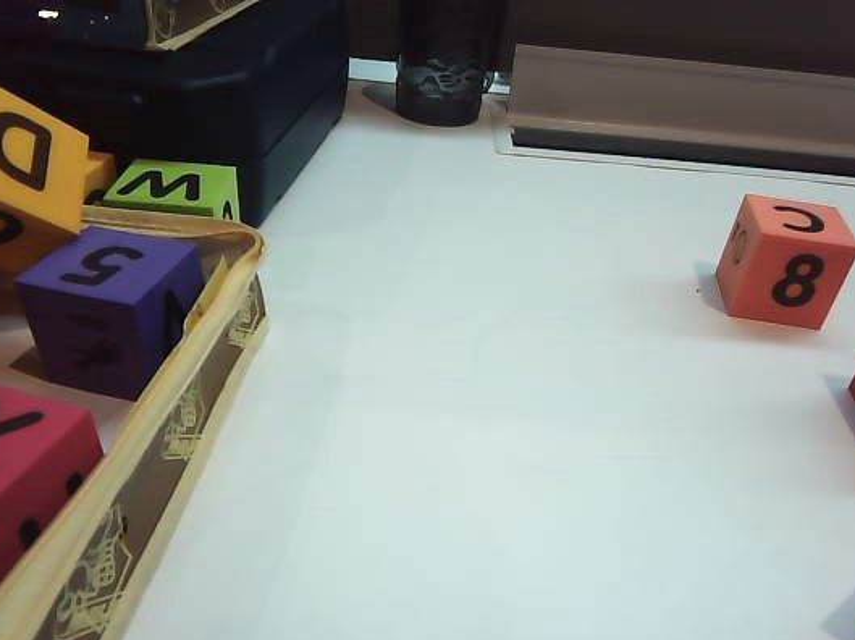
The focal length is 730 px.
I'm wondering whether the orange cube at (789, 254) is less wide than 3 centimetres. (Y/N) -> N
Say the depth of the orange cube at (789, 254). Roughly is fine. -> 38 centimetres
